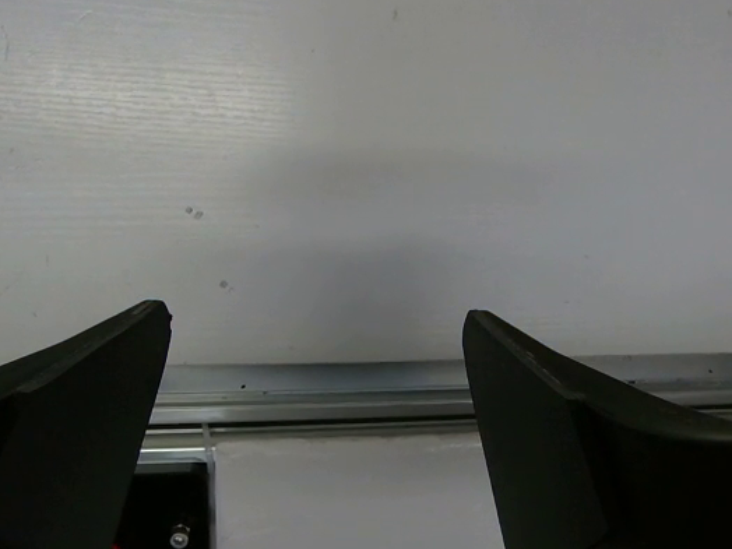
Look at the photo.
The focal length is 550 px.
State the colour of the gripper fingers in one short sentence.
The gripper fingers are black.
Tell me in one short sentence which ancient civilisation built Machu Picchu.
The Inca built Machu Picchu.
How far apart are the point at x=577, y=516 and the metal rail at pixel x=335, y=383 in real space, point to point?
23.6 cm.
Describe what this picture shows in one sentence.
Two dark gripper fingers reach in over a bare, pale surface with a few small marks and a metal strip along its edge.
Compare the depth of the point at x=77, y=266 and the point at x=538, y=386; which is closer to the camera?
The point at x=538, y=386.
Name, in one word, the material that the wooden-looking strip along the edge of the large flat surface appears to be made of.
Metal
